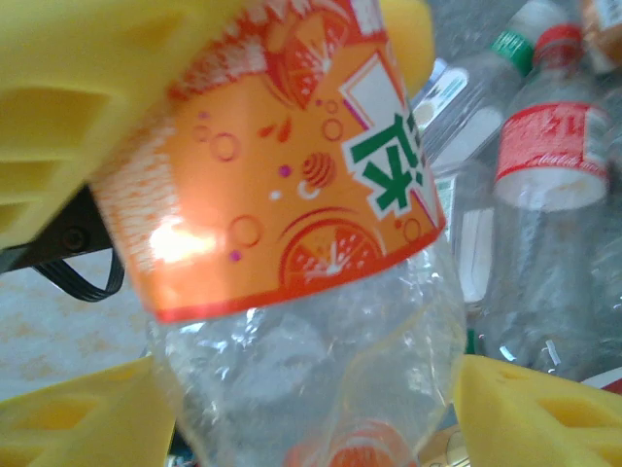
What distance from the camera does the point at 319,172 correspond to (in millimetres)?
55

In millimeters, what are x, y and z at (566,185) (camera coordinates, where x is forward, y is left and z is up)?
(216, -144, 26)

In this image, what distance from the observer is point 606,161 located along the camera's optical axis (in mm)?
222

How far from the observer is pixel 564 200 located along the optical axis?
218mm

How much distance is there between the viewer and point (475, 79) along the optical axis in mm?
292

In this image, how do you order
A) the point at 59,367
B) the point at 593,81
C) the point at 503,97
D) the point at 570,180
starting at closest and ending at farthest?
the point at 570,180 → the point at 593,81 → the point at 503,97 → the point at 59,367

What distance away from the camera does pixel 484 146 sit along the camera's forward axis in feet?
1.025

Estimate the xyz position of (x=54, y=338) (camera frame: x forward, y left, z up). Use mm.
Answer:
(640, 443, -183)

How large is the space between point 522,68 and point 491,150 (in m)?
0.065

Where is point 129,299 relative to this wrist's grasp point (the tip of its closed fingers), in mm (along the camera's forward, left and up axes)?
(596, 339, -90)

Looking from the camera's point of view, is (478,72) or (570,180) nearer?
(570,180)

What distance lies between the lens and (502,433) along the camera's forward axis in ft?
0.235

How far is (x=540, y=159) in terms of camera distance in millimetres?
223

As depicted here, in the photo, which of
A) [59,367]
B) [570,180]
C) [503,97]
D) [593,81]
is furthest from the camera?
[59,367]

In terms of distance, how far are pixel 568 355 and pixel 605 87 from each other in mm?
192

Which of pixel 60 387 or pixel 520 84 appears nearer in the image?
pixel 60 387

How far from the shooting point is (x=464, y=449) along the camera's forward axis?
0.199m

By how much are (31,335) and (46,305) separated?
0.052 meters

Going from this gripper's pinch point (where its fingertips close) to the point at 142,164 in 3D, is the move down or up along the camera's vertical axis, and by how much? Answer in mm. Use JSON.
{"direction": "up", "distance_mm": 44}

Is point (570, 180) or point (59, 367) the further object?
point (59, 367)

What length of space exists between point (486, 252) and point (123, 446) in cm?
27.9

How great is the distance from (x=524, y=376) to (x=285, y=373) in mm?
51

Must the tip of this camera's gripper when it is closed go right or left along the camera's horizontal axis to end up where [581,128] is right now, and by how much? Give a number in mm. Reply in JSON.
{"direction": "right", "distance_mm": 156}

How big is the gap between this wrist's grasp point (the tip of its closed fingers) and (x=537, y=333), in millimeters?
211

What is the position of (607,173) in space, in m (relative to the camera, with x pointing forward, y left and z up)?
(0.222, -0.173, 0.033)

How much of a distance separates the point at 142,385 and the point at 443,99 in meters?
0.300

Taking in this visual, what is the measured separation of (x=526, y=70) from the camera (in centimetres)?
29.0
